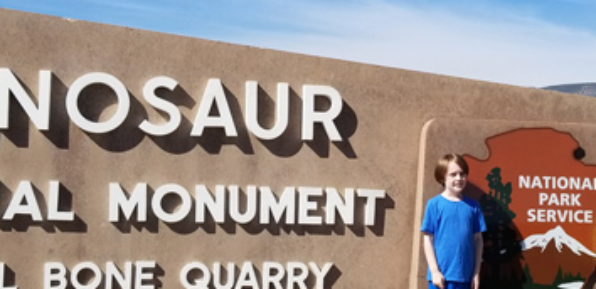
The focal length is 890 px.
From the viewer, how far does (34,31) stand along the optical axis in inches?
204

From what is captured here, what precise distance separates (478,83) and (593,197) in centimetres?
107

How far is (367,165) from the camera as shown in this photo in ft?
18.4

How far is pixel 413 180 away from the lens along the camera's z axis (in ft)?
18.6

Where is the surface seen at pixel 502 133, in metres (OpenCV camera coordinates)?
(1.32, -0.07, 5.64)

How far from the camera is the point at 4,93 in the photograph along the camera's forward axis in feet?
16.7

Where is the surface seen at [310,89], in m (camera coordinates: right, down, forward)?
(0.08, -0.34, 5.49)

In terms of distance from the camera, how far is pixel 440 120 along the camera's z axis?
558 centimetres

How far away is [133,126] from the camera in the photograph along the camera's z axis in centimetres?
530

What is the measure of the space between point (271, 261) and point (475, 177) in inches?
54.8

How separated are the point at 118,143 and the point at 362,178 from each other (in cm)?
150

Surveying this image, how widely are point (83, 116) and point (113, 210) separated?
0.57m

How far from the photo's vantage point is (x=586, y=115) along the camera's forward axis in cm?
588

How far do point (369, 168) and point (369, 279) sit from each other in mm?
704

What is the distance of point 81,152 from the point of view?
5.24m

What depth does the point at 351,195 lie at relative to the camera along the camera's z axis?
18.2 ft

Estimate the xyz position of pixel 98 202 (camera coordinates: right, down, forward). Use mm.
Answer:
(-1147, 340, 5241)

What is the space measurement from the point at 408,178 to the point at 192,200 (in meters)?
1.37
